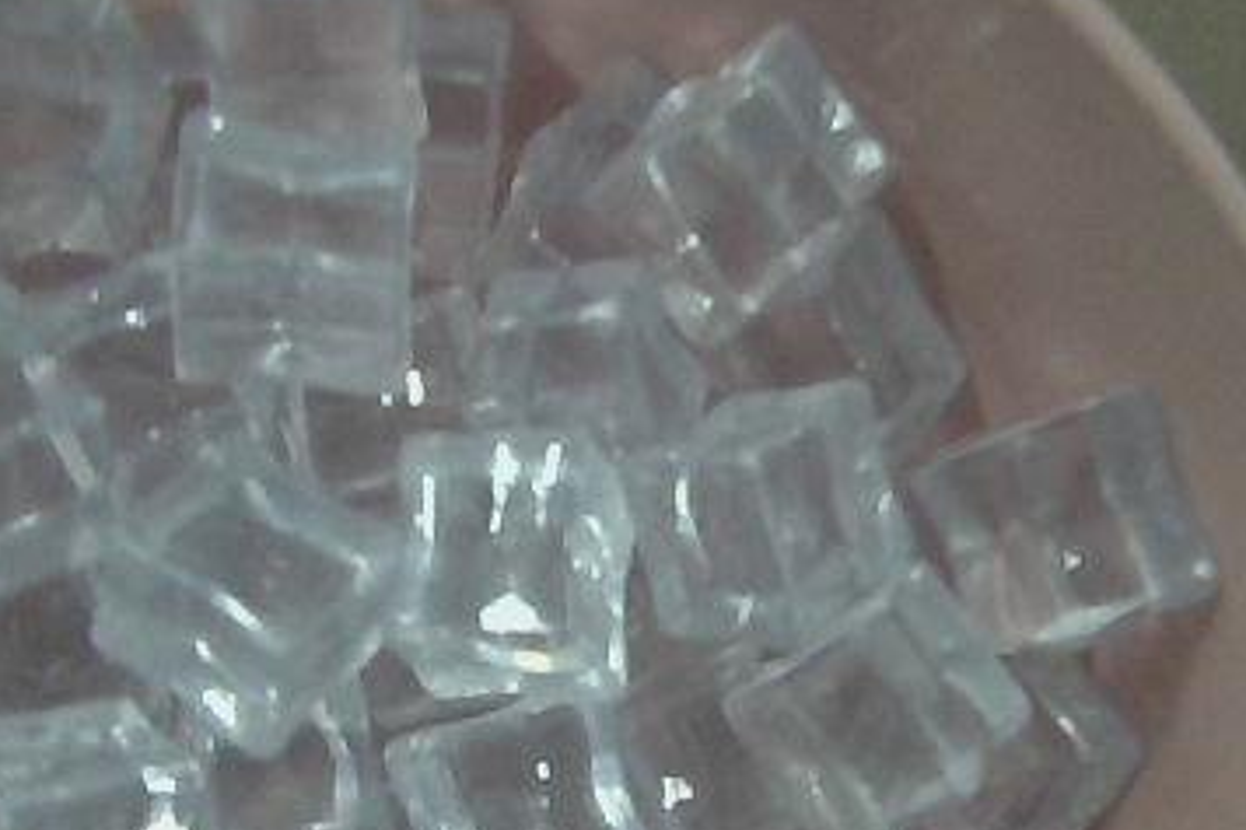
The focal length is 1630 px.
The ice at (484, 586) is at a depth of 18.4 centimetres.
